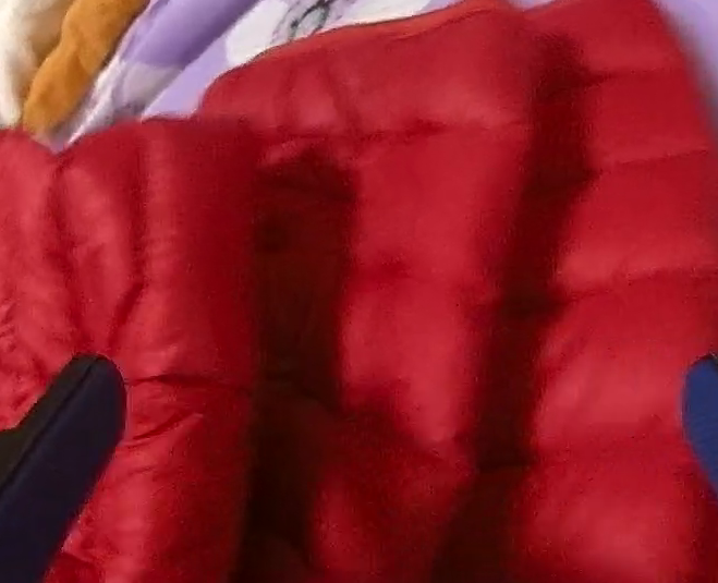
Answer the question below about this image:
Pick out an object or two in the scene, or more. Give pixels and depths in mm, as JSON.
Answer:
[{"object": "jacket", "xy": [412, 345], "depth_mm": 149}]

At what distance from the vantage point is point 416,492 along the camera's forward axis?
140 mm

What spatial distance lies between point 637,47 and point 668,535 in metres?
0.130

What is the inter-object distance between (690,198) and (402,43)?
87mm

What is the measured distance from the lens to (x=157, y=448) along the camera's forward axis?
5.45 inches

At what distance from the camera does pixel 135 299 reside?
15.3 centimetres

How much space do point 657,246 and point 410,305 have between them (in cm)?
5.9

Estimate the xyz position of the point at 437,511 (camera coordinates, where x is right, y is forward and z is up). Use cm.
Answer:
(1.6, 13.9, -4.8)

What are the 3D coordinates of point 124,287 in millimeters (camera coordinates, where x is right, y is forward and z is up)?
(-56, 153, -1)

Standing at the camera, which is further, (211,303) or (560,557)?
(211,303)

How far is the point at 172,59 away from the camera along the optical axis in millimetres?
565

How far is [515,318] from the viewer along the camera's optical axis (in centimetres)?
15.5

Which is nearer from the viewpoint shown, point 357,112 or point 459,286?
point 459,286

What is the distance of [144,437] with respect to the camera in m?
0.139

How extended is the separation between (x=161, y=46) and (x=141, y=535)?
1.704 ft

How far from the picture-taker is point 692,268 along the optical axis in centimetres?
13.7

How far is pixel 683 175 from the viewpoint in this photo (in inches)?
5.75
